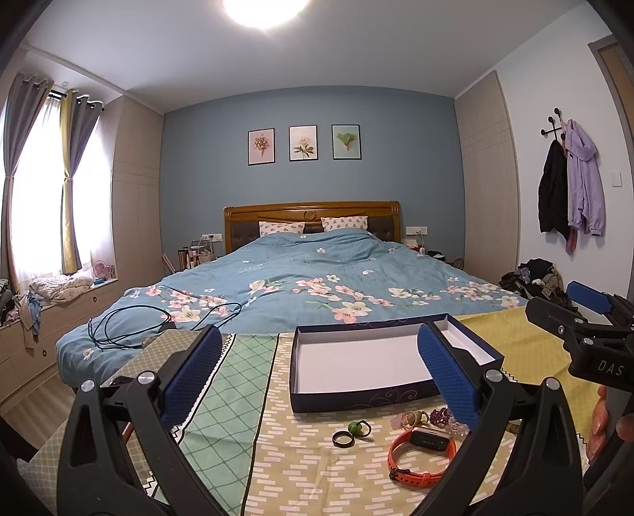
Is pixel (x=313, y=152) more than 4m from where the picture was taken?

Nope.

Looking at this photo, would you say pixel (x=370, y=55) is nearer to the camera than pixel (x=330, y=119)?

Yep.

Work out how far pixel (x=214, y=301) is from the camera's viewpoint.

About 0.93m.

